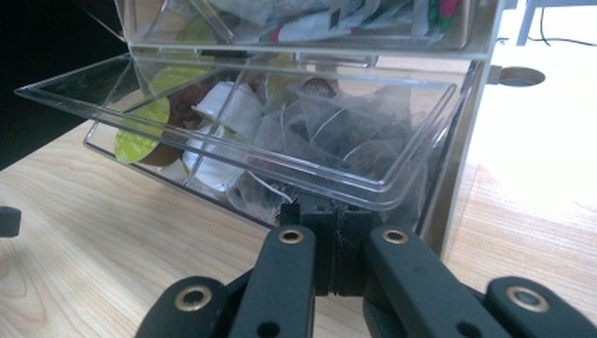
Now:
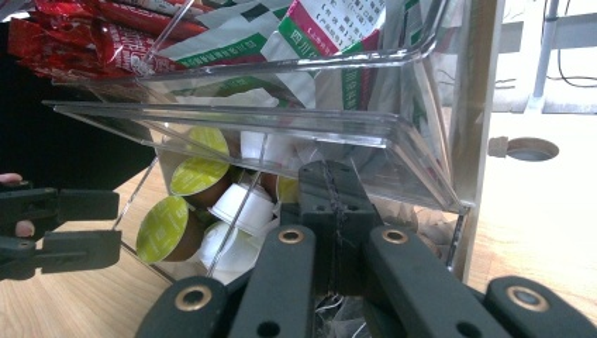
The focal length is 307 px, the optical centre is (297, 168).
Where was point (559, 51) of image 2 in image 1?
[543, 10]
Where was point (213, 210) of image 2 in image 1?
[196, 108]
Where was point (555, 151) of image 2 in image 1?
[541, 79]
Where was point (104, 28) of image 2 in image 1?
out of view
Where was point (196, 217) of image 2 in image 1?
[178, 115]
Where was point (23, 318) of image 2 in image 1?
out of view
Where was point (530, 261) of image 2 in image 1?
[514, 170]
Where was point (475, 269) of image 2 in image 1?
[461, 179]
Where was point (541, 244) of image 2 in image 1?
[525, 156]
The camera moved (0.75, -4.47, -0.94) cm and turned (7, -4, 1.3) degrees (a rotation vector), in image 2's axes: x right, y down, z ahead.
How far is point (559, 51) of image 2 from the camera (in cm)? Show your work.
Same point in image 1: (543, 10)
Lens distortion: small
Without the rotation = (543, 10) rotated by (-7, 4, -1.3) degrees = (562, 42)
Parallax in y = 42 - 51 = -9 px, too small to triangulate
Depth ~ 149.8 cm
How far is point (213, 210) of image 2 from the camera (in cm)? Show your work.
Same point in image 1: (196, 108)
Lens distortion: small
Without the rotation = (196, 108) rotated by (-7, 4, -1.3) degrees = (220, 149)
Parallax in y = 149 - 210 = -61 px
Pixels from centre = 149 - 168 = -19 px
Depth = (focal length * move down - pixels from centre * move ahead) / parallax = (307 * (-4.47) - (-19) * (-0.94)) / (-61) = (-1372.29 - 17.86) / (-61) = -1390.15 / (-61) = 22.8 cm
